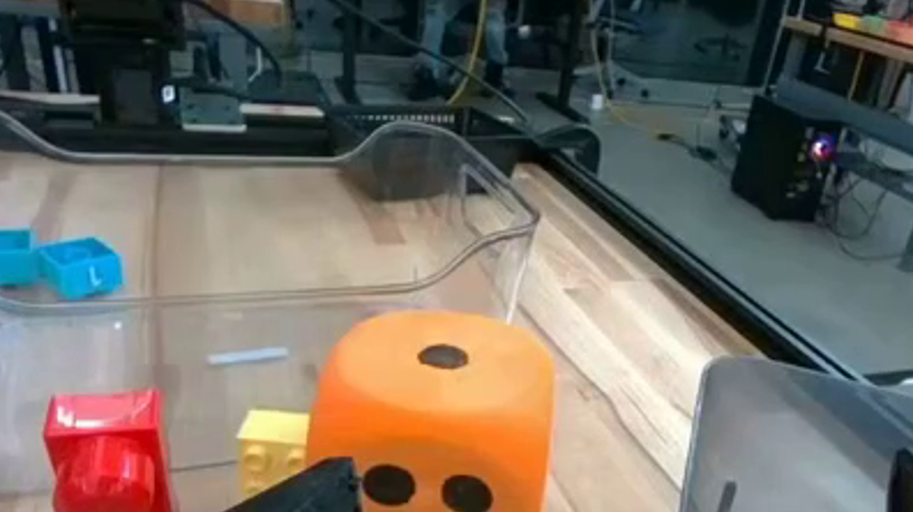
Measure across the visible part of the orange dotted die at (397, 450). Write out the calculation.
Actual size ~ 7.7 cm
Edges: (310, 443), (547, 463)
Size in pixels = sqrt((547 - 310)**2 + (463 - 443)**2) = 238 px
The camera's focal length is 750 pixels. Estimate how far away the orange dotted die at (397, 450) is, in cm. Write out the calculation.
Distance = focal length * actual size / size in pixels = 750 * 7.7 / 238 = 24.3 cm
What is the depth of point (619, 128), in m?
4.50
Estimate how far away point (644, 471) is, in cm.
37.0
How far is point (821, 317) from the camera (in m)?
2.62
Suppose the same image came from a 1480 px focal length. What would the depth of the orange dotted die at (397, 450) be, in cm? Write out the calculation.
Distance = focal length * actual size / size in pixels = 1480 * 7.7 / 238 = 47.9 cm
